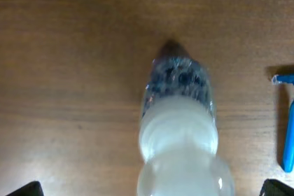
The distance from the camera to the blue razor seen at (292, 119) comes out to 0.227 m.
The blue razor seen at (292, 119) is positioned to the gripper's right.
